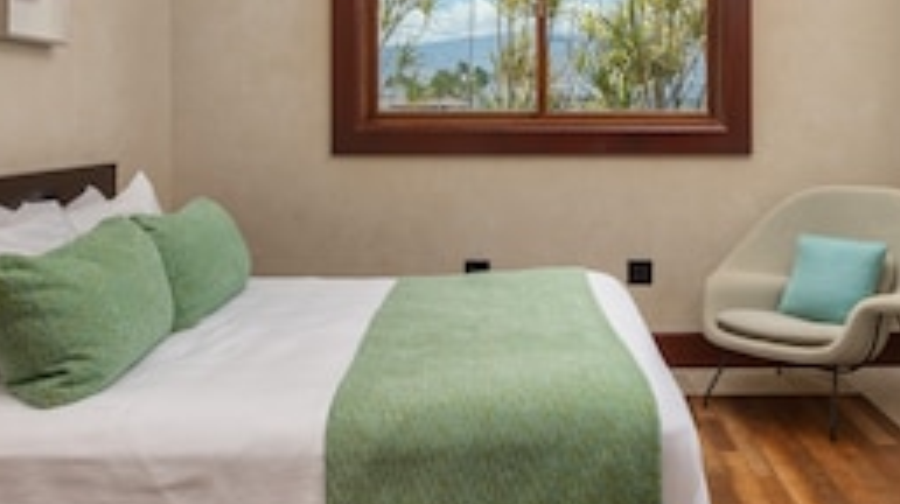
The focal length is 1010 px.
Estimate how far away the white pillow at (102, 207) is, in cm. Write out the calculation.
Endpoints: (64, 213), (156, 190)
True size ≈ 31.3 cm
Size in pixels = sqrt((156 - 64)^2 + (213 - 190)^2) = 95 px
Depth = focal length * true size / size in pixels = 1010 * 31.3 / 95 = 332.8 cm
